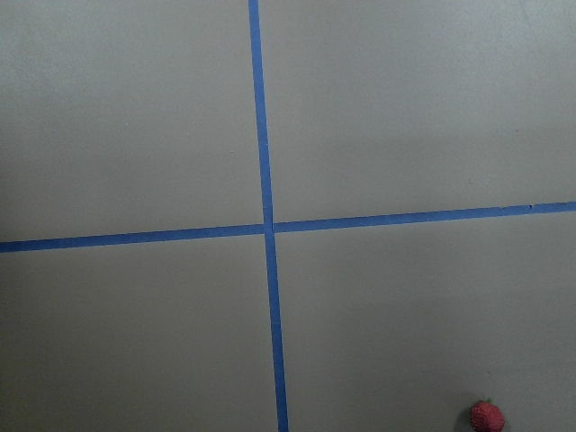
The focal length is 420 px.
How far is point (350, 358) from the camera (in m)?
0.415
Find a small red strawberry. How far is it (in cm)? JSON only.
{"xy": [487, 418], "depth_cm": 38.7}
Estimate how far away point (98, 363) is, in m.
0.412
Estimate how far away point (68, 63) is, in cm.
42.4
